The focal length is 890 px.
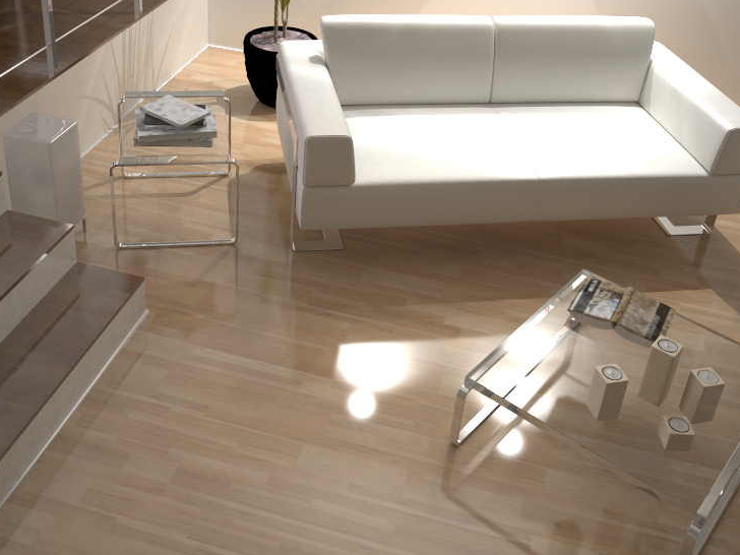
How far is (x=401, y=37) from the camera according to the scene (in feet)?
11.6

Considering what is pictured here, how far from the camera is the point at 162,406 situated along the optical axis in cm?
276

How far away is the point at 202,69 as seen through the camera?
4732 millimetres

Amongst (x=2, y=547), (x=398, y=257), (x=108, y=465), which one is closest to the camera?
(x=2, y=547)

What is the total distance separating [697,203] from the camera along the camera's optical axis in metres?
3.50

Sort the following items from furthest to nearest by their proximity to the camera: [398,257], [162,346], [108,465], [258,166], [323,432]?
1. [258,166]
2. [398,257]
3. [162,346]
4. [323,432]
5. [108,465]

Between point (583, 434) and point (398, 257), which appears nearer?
point (583, 434)

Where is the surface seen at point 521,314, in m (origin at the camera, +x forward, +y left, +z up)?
(3.26, -0.54, -0.13)

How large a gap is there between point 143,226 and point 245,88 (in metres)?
1.36

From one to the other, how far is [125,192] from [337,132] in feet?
3.70

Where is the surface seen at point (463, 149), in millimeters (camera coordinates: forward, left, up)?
(3383, -356, 487)

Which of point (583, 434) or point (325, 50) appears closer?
point (583, 434)

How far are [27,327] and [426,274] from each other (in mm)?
1427

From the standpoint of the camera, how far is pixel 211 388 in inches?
111

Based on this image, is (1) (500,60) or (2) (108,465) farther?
(1) (500,60)

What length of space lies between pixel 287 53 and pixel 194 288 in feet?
3.46

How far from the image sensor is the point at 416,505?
2.55m

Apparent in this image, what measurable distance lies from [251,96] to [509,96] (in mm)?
1446

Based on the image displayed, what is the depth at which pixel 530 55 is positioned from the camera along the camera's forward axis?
3.68m

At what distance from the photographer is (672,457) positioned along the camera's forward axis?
243cm

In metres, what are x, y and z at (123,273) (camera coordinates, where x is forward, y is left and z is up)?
(3.00, 0.83, 0.01)

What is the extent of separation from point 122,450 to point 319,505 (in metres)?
0.59

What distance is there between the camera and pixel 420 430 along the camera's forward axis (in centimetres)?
277
